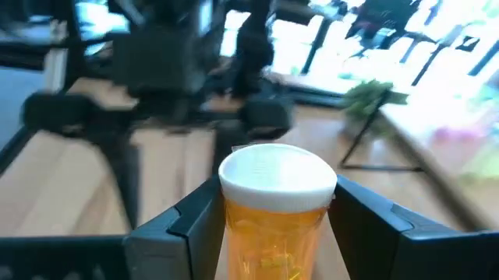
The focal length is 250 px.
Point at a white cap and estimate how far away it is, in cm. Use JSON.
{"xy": [277, 179], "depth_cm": 8.9}
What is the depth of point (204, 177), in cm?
39.3
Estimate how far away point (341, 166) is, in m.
0.49
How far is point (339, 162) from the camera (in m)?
0.50
